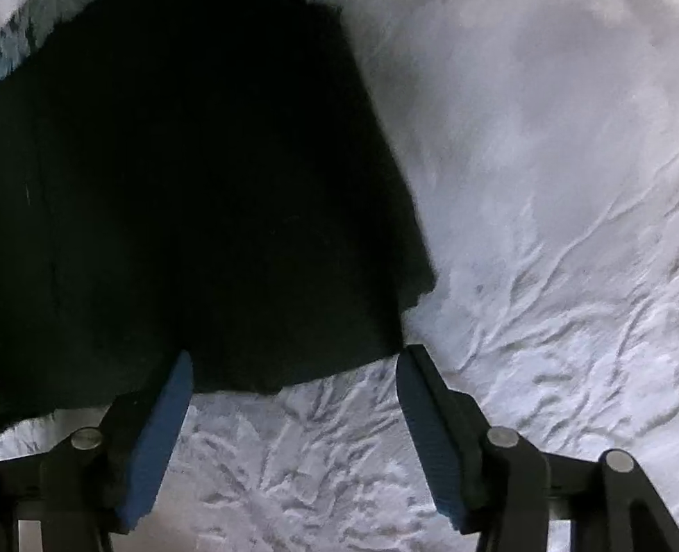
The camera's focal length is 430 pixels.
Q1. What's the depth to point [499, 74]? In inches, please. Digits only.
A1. 5.4

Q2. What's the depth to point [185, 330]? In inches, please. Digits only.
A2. 6.5

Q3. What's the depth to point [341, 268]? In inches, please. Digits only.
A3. 6.1

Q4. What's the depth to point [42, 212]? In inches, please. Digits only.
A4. 6.8

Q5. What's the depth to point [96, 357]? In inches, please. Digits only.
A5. 6.8

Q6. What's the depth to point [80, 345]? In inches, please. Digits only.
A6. 6.9

